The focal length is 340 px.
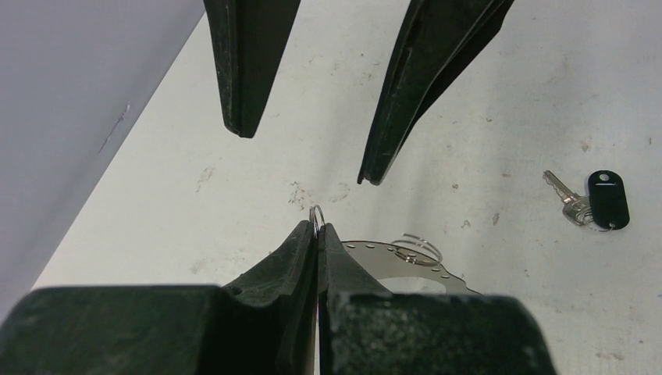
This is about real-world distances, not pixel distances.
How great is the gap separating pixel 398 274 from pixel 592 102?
22.9 centimetres

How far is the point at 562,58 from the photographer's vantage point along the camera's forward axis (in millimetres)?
325

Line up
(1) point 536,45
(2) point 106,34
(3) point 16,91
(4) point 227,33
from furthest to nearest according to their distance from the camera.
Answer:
(2) point 106,34 → (3) point 16,91 → (1) point 536,45 → (4) point 227,33

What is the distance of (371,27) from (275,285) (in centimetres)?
44.4

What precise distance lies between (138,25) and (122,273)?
0.433 metres

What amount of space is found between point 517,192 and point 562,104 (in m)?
0.098

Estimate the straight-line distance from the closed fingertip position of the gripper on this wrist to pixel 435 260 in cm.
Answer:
16.9

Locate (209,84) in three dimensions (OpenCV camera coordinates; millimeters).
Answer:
(-186, -166, 523)

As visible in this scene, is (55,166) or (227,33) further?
(55,166)

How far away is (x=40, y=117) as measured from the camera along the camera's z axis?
48.3 centimetres

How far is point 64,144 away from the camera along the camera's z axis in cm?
51.5

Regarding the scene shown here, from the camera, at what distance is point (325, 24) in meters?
0.485

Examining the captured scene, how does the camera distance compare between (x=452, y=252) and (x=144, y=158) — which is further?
(x=144, y=158)

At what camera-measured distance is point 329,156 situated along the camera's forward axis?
1.228 feet

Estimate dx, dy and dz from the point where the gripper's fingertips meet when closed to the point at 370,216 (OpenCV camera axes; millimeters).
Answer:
(45, 6, 174)

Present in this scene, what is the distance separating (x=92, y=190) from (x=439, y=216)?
0.510 metres

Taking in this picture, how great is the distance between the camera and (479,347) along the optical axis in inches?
1.17

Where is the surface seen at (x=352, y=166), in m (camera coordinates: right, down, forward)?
(0.025, -0.026, 0.357)

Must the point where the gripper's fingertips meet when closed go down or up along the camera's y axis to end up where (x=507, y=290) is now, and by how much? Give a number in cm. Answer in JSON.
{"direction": "down", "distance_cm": 5.8}

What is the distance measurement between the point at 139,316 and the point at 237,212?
0.366m

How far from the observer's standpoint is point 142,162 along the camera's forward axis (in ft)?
1.629

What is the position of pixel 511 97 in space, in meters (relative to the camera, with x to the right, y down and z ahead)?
(0.178, -0.092, 0.326)

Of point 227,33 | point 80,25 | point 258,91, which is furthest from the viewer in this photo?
point 80,25

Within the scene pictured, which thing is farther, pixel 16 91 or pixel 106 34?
pixel 106 34

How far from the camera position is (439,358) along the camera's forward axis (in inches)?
1.15

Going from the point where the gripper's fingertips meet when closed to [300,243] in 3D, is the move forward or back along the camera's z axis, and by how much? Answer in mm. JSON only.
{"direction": "back", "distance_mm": 36}

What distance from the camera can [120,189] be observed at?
1.593 ft
